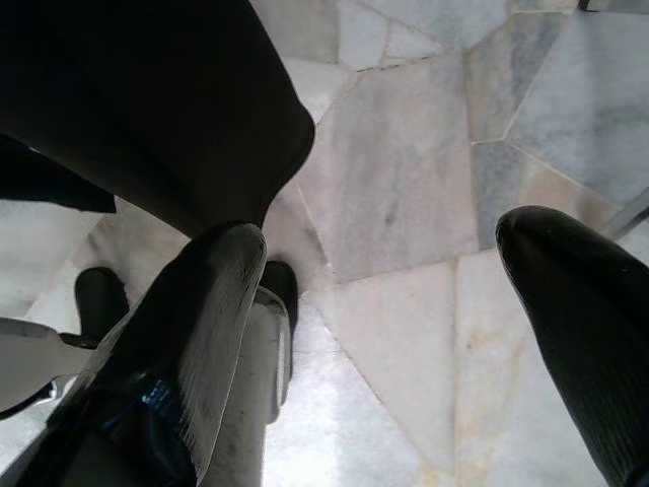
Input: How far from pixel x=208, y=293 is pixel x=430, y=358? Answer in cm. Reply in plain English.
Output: About 62.2 cm apart.
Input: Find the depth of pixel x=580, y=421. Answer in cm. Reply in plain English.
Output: Somewhere near 7.4 cm.
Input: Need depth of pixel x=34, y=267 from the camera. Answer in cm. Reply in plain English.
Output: Roughly 60.5 cm from the viewpoint.
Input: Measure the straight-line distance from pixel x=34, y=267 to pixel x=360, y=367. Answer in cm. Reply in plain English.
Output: Approximately 51.5 cm.
